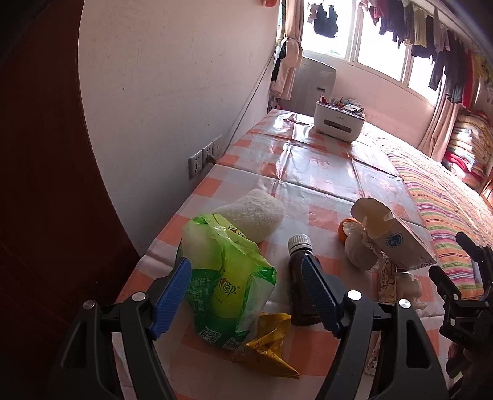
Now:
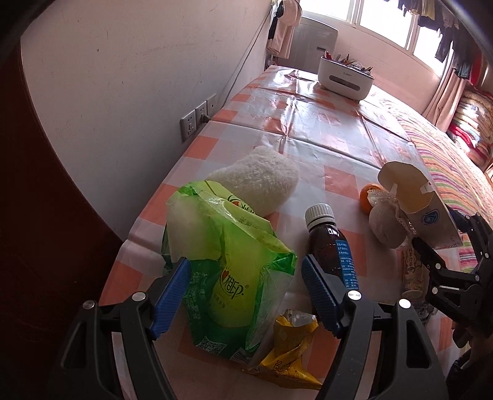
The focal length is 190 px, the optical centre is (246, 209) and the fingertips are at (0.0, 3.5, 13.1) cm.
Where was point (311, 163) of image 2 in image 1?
[299, 202]
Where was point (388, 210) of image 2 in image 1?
[359, 238]
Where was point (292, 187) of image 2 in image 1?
[277, 221]
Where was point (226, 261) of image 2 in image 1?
[225, 271]
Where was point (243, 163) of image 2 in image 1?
[240, 202]
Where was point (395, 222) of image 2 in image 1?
[364, 247]
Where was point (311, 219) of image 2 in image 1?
[292, 246]
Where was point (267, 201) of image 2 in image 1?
[257, 231]
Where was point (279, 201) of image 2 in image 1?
[267, 232]
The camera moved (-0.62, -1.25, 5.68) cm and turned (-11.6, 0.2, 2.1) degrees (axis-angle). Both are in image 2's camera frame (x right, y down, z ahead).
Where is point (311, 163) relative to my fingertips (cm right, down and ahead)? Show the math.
In image 1: (299, 202)
Lens distortion: too large to triangulate
Depth by eye ≈ 26.9 cm
Right of the camera ≈ 9.8 cm
Down from the camera ≈ -7.0 cm
From the fingertips = (right, down, depth) - fingertips = (9.8, -7.0, 26.9) - (0.0, 3.5, 13.1) = (9.8, -10.5, 13.8) cm
Would closing now pinch that exact spot? no
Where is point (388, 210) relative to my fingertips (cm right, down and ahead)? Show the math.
In image 1: (359, 238)
Lens distortion: too large to triangulate
Depth by eye ≈ 16.2 cm
Right of the camera ≈ 15.3 cm
Down from the camera ≈ 0.2 cm
From the fingertips = (right, down, depth) - fingertips = (15.3, 0.2, 16.2) - (0.0, 3.5, 13.1) = (15.3, -3.3, 3.1) cm
Would closing now pinch that exact spot? no
